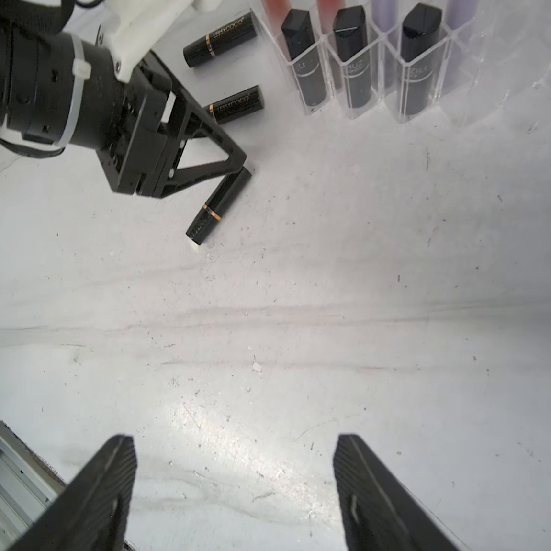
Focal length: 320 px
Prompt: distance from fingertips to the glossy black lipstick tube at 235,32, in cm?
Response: 35.7 centimetres.

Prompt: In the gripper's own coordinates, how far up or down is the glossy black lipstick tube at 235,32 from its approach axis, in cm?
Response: 14.2 centimetres up.

